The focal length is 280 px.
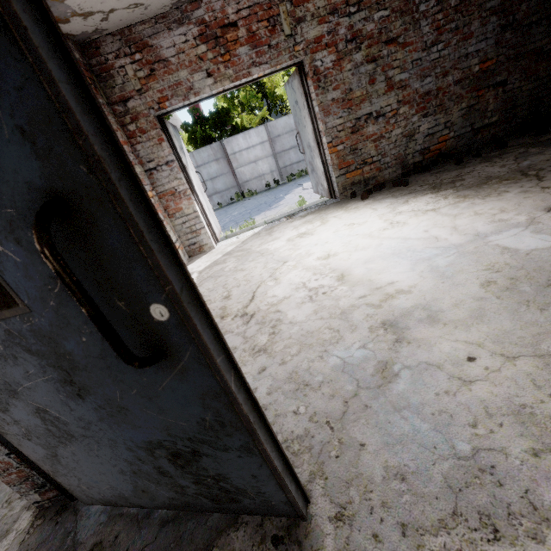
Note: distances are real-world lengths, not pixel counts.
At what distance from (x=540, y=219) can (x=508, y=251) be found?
1.88 feet

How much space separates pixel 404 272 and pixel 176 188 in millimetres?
3718

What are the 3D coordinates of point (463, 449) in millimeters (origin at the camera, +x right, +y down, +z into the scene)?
(724, 671, 1061)

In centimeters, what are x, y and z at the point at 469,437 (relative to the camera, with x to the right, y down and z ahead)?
(77, 64, 109)

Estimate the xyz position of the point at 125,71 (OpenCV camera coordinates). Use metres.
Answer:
(-2.07, -2.82, 3.80)

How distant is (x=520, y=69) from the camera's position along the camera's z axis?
4.57 m

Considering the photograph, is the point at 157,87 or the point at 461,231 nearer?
the point at 461,231

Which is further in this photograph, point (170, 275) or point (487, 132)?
point (487, 132)

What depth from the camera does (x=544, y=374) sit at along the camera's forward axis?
1.20m

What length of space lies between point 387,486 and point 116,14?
5134 millimetres

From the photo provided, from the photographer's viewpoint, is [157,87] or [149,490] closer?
[149,490]

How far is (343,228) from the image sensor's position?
3.61m

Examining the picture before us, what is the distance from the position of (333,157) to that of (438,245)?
9.35 ft

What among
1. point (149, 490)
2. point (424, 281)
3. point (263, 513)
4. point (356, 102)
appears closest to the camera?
point (263, 513)

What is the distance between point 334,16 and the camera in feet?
12.9

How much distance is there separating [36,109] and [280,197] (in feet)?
46.6

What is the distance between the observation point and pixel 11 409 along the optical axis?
1033mm

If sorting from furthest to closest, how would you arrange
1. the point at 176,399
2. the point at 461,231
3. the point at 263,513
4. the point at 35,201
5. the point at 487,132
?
the point at 487,132 > the point at 461,231 > the point at 263,513 > the point at 176,399 > the point at 35,201

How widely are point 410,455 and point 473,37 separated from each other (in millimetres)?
6011

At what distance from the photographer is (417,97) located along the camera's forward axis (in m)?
4.49

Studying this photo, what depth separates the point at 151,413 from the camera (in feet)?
2.88

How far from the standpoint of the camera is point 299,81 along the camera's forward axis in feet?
14.8

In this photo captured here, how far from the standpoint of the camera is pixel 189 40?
3781mm
